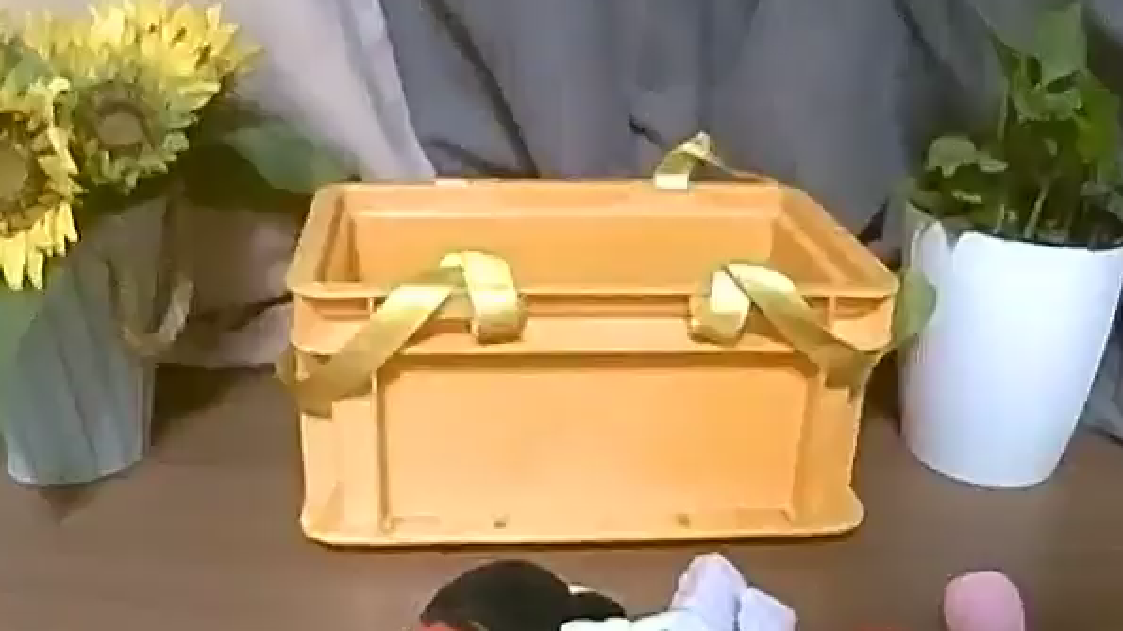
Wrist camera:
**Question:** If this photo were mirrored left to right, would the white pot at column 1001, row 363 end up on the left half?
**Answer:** yes

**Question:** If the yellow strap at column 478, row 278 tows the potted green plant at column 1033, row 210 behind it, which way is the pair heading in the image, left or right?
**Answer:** left

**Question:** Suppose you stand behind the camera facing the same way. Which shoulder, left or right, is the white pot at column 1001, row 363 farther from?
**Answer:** left

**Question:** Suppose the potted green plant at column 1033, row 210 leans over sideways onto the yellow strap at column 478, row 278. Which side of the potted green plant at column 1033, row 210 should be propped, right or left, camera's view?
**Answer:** left

